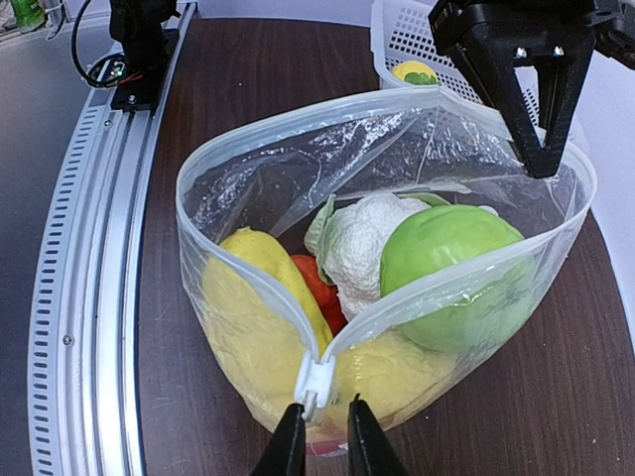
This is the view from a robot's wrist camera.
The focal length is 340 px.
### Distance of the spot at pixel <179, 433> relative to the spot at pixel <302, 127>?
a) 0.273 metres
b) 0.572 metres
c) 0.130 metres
a) 0.273 metres

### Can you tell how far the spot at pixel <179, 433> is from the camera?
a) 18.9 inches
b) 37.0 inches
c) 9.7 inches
c) 9.7 inches

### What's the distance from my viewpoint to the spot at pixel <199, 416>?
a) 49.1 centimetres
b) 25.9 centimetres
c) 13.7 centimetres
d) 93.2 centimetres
b) 25.9 centimetres

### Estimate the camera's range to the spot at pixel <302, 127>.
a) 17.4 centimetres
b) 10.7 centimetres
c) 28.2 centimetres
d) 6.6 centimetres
a) 17.4 centimetres

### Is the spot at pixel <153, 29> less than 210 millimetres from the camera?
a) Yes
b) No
b) No

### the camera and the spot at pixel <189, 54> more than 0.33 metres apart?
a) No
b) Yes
b) Yes

